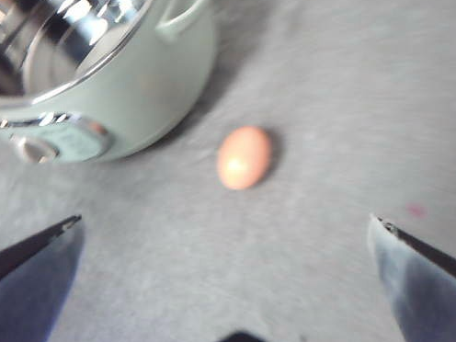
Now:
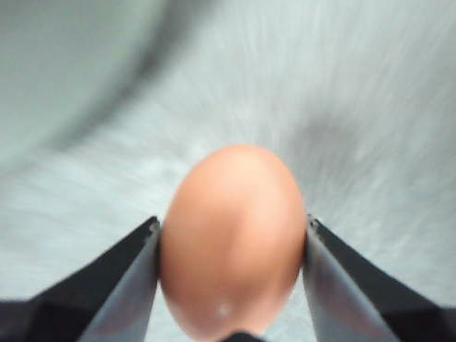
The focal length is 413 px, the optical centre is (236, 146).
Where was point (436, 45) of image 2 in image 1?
[344, 82]
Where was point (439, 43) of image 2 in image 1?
[346, 81]
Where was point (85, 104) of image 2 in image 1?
[172, 116]
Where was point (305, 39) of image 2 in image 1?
[279, 85]
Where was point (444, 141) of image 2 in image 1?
[350, 126]
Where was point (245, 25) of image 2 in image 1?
[250, 82]
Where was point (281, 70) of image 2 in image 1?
[268, 101]
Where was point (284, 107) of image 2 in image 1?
[270, 118]
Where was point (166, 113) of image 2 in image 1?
[211, 127]
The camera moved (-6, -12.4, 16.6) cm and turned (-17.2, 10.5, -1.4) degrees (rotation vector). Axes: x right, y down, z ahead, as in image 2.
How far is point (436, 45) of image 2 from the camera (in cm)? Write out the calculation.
Match in image 1: (344, 82)
Lens distortion: small
With the camera's turn undone = (344, 82) rotated by (17.2, -10.5, 1.4) degrees = (275, -49)
Disparity in x = 275 - 436 = -161 px
Pixels from centre = 275 - 236 = 39 px
Depth = (focal length × move right - pixels from centre × move ahead) / disparity = (413 × (-6) - 39 × 16.6) / (-161) = (-2478 - 647.4) / (-161) = -3125.4 / (-161) = 19.4 cm
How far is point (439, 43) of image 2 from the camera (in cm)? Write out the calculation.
Match in image 1: (346, 81)
Lens distortion: small
With the camera's turn undone = (346, 81) rotated by (17.2, -10.5, 1.4) degrees = (277, -50)
Disparity in x = 277 - 439 = -162 px
Pixels from centre = 277 - 236 = 41 px
Depth = (focal length × move right - pixels from centre × move ahead) / disparity = (413 × (-6) - 41 × 16.6) / (-162) = (-2478 - 680.6) / (-162) = -3158.6 / (-162) = 19.5 cm
